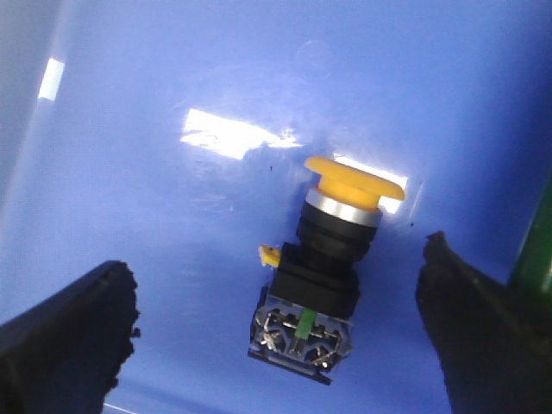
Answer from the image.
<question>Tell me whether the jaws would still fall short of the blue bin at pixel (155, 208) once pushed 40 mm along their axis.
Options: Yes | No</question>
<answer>Yes</answer>
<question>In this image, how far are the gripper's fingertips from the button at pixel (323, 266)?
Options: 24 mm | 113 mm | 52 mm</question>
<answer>52 mm</answer>
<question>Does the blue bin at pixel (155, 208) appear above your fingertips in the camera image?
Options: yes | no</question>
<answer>yes</answer>
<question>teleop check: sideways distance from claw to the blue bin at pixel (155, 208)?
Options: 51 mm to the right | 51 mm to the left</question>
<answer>51 mm to the left</answer>
